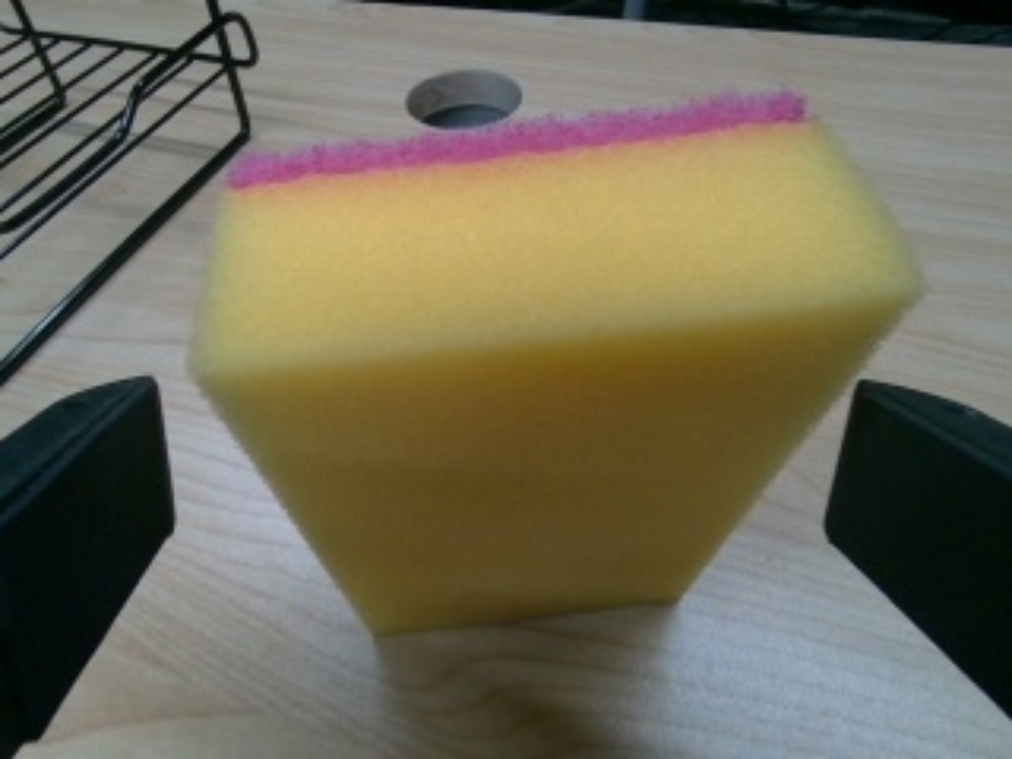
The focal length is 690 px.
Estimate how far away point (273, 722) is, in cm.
14.4
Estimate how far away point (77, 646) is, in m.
0.073
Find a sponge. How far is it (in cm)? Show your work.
Position in the image: (548, 314)
Edges: (216, 408), (894, 322)
Span in pixels = √((894 - 216)² + (408 - 322)²) = 683 px
Actual span ≈ 6.7 cm
Distance = focal length · actual span / span in pixels = 690 · 6.7 / 683 = 6.8 cm
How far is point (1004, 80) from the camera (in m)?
0.272
